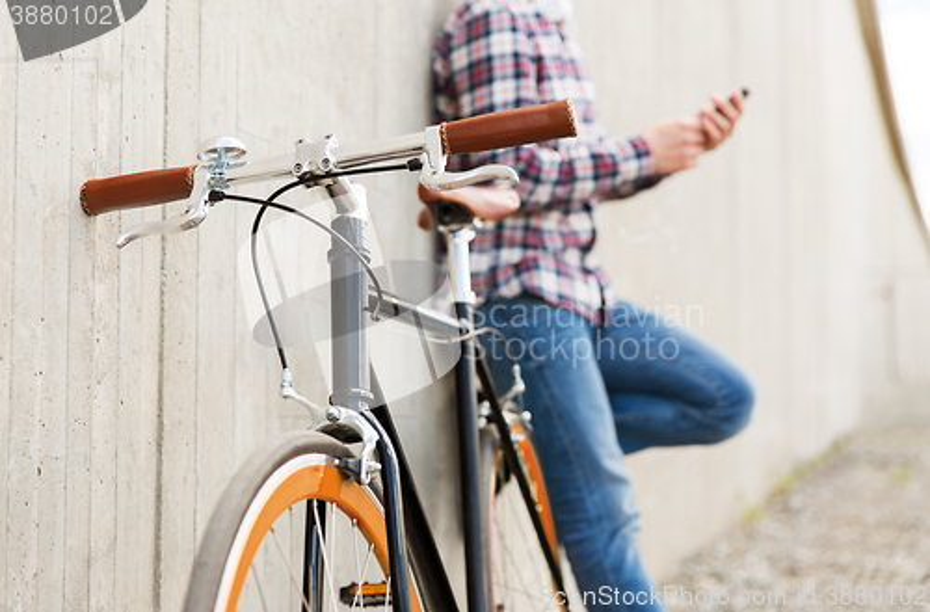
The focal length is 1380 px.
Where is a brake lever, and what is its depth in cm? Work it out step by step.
Location: (465, 177)
Opposite edges: (421, 181), (516, 173)
Span in pixels = sqrt((516 - 421)**2 + (181 - 173)**2) = 95 px
Physical span ~ 10.0 cm
Distance from the camera = focal length * physical span / span in pixels = 1380 * 10.0 / 95 = 145.3 cm
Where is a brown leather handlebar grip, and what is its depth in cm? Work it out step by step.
Location: (510, 129)
Opposite edges: (443, 140), (573, 118)
Span in pixels = sqrt((573 - 443)**2 + (140 - 118)**2) = 132 px
Physical span ~ 14.1 cm
Distance from the camera = focal length * physical span / span in pixels = 1380 * 14.1 / 132 = 147.4 cm
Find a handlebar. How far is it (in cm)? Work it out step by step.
Location: (348, 157)
Opposite edges: (80, 201), (575, 119)
Span in pixels = sqrt((575 - 80)**2 + (201 - 119)**2) = 502 px
Physical span ~ 54.0 cm
Distance from the camera = focal length * physical span / span in pixels = 1380 * 54.0 / 502 = 148.4 cm
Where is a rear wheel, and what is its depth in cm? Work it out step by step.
Location: (516, 527)
Opposite edges: (512, 421), (525, 611)
Span in pixels = sqrt((525 - 512)**2 + (611 - 421)**2) = 190 px
Physical span ~ 35.0 cm
Distance from the camera = focal length * physical span / span in pixels = 1380 * 35.0 / 190 = 254.2 cm
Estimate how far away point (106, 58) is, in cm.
170.3
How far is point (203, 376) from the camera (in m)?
1.85
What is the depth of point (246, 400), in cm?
193.0
